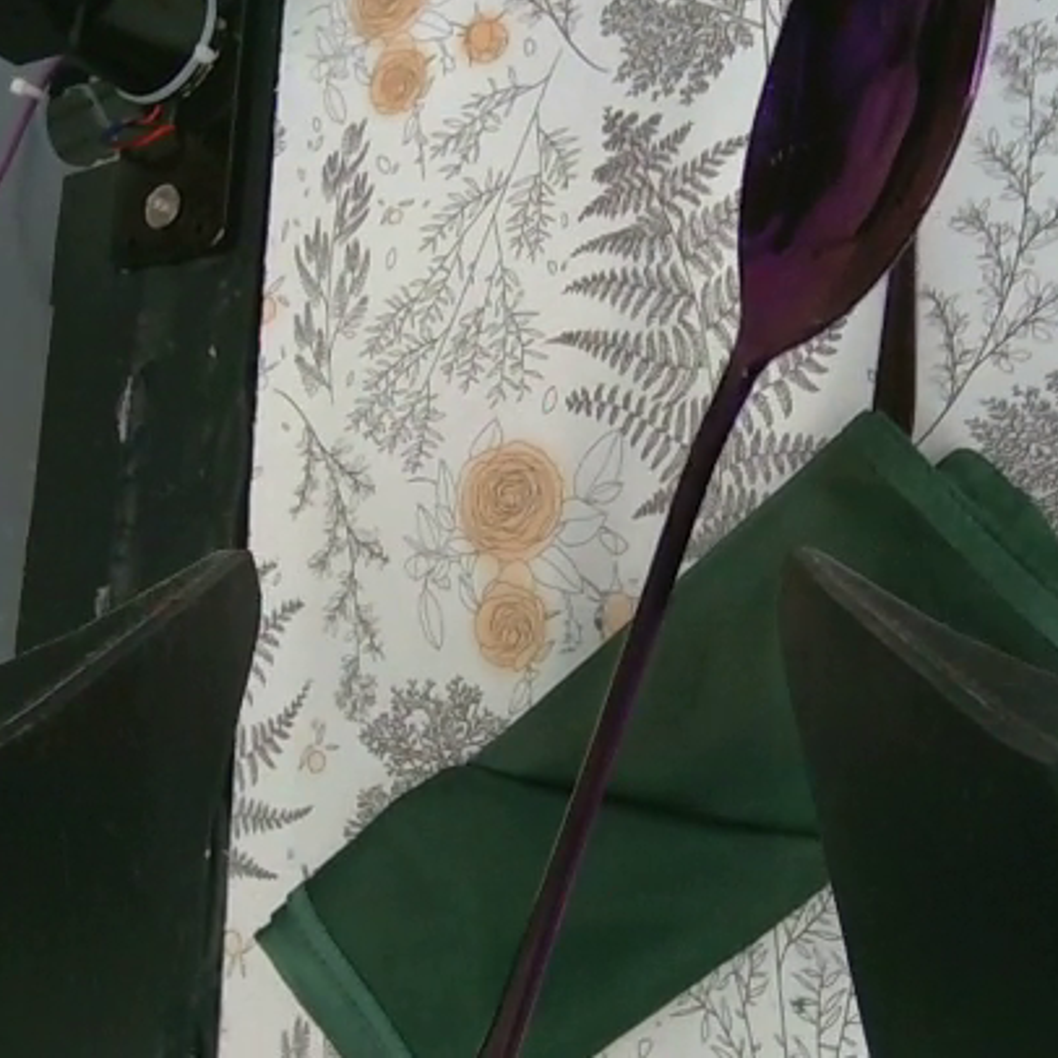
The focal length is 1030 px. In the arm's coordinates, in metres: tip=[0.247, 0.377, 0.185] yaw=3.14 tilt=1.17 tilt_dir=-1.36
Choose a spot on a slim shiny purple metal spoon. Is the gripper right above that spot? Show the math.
Slim shiny purple metal spoon: pixel (869, 95)
Where the gripper would land: (758, 631)
Error right in the image: about 0.057 m
Error up in the image: about 0.050 m
Image right, in the arm's axes = (cos(yaw), sin(yaw)) = (cos(3.14), sin(3.14)) = (-1.000, 0.002)
Image up, in the arm's axes = (-sin(yaw), cos(yaw)) = (-0.002, -1.000)
Move = error right * image right + error up * image up = 0.057 * (-1.000, 0.002) + 0.050 * (-0.002, -1.000) = (-0.057, -0.050) m
New position = tip + move = (0.247, 0.377) + (-0.057, -0.050) = (0.190, 0.327) m
Distance to move = sqrt((-0.057)^2 + (-0.050)^2) = 0.076 m
Lined up (within 0.02 m)? 0.076 >= 0.02, so no
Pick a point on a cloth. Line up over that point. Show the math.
Cloth: pixel (394, 947)
Where the gripper would land: (758, 631)
Error right in the image: about -0.113 m
Error up in the image: about -0.089 m
Image right, in the arm's axes = (cos(yaw), sin(yaw)) = (cos(3.14), sin(3.14)) = (-1.000, 0.002)
Image up, in the arm's axes = (-sin(yaw), cos(yaw)) = (-0.002, -1.000)
Move = error right * image right + error up * image up = -0.113 * (-1.000, 0.002) + (-0.089) * (-0.002, -1.000) = (0.113, 0.089) m
New position = tip + move = (0.247, 0.377) + (0.113, 0.089) = (0.360, 0.466) m
Distance to move = sqrt(0.113^2 + 0.089^2) = 0.144 m
Lined up to begin with (within 0.02 m)? 0.144 >= 0.02, so no
